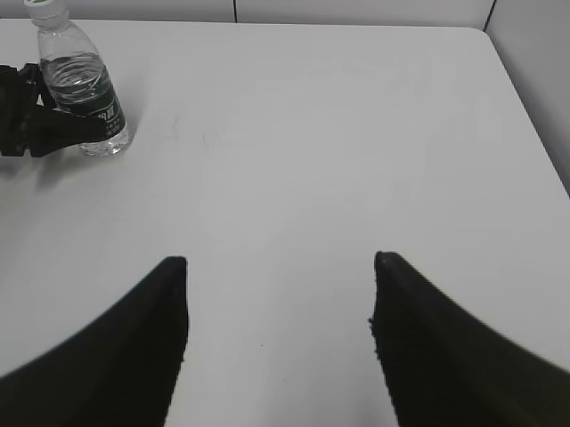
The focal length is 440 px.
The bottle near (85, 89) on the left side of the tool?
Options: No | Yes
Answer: Yes
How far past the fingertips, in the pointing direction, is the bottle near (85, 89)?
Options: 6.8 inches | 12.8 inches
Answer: 12.8 inches
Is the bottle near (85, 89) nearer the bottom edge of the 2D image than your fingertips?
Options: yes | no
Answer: no
